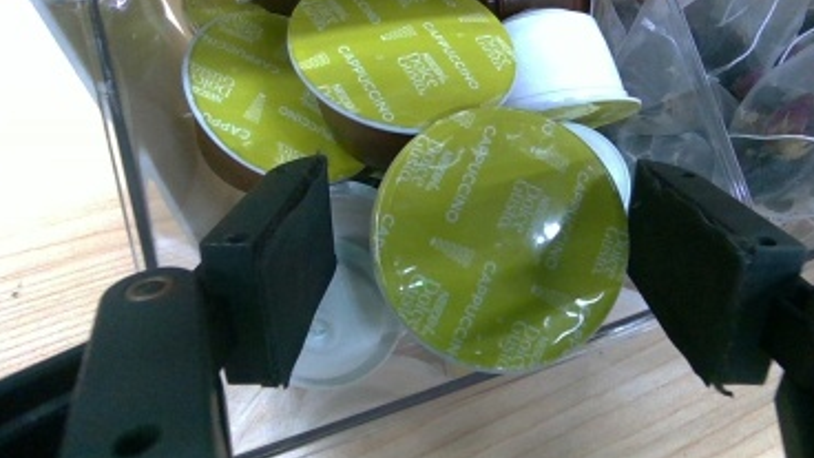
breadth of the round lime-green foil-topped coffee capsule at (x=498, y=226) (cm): 5.2
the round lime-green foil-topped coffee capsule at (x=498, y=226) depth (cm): 9.4
